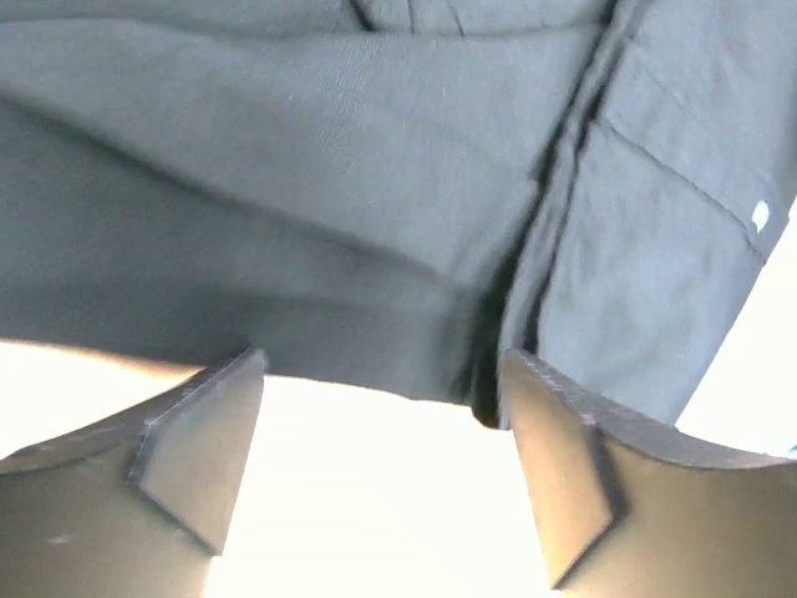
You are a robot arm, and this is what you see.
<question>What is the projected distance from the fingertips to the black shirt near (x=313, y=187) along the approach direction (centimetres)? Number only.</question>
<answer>3.6</answer>
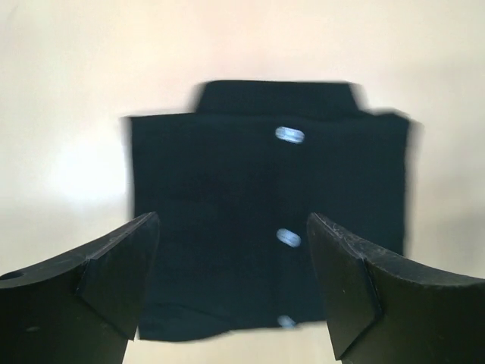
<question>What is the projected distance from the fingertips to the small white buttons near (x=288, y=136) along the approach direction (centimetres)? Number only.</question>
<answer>14.0</answer>
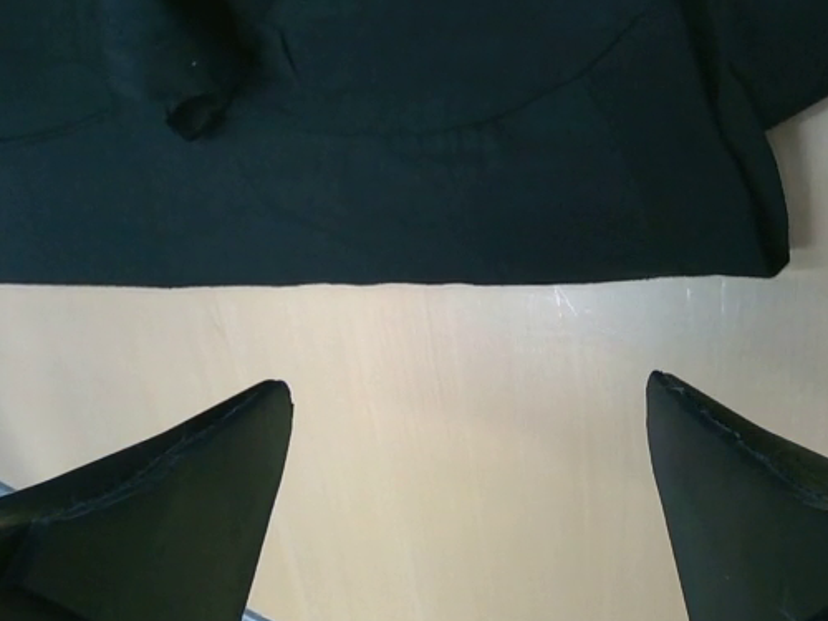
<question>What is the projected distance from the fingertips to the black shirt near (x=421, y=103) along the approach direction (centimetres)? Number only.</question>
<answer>11.7</answer>
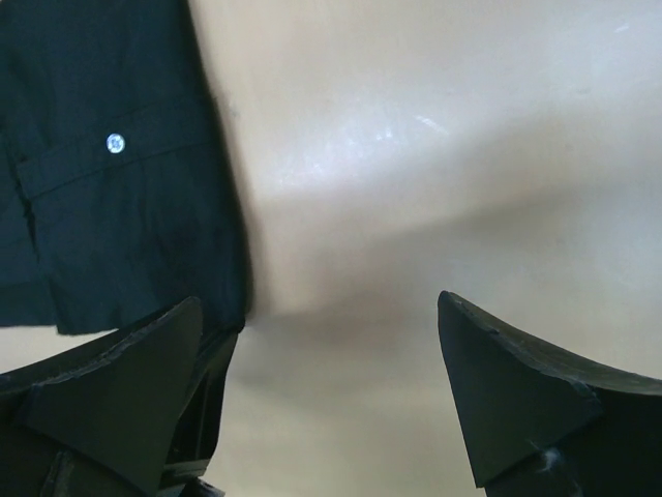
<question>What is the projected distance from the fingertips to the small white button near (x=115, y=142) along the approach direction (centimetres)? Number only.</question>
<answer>14.3</answer>
